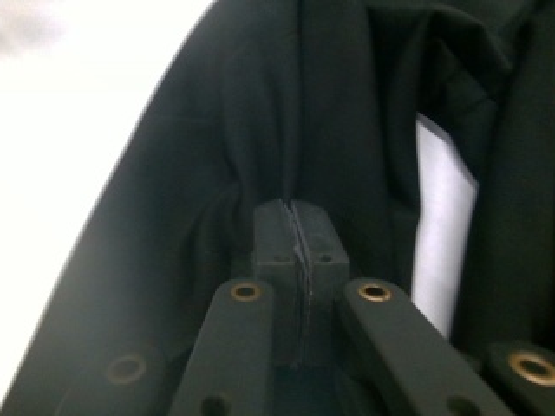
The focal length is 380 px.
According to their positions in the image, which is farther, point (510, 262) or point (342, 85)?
point (342, 85)

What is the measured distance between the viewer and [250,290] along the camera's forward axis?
72 mm

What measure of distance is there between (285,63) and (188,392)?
10.2 cm

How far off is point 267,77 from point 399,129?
45 millimetres

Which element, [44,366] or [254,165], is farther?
[254,165]

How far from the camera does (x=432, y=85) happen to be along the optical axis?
12.4 cm

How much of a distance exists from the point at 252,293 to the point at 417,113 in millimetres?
84

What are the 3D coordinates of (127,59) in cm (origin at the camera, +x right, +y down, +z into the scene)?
(-6.5, -6.4, 15.8)

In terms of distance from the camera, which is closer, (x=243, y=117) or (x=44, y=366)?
(x=44, y=366)

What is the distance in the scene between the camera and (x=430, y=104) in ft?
0.41

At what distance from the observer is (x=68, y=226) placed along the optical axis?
11.5cm

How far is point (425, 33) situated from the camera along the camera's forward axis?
0.12 metres

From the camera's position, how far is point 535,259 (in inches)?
3.62

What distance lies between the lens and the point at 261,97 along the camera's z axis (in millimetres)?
123

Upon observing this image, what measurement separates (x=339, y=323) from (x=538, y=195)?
0.201ft

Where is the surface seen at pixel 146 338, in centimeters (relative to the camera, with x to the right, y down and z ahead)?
(-3.3, 3.3, 9.2)

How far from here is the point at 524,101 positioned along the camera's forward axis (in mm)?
113

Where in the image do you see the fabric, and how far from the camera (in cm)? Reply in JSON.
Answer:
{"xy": [319, 130], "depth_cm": 11.7}
